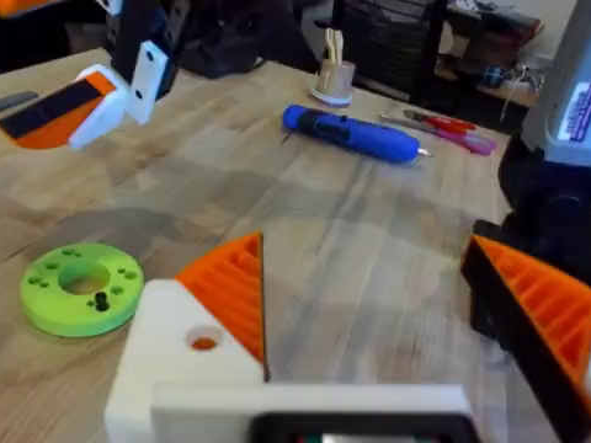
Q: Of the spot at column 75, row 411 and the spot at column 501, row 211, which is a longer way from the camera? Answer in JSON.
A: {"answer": "spot at column 501, row 211"}
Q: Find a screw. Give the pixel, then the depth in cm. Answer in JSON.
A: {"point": [100, 299], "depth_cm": 31.7}
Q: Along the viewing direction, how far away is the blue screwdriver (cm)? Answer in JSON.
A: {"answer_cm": 66.1}
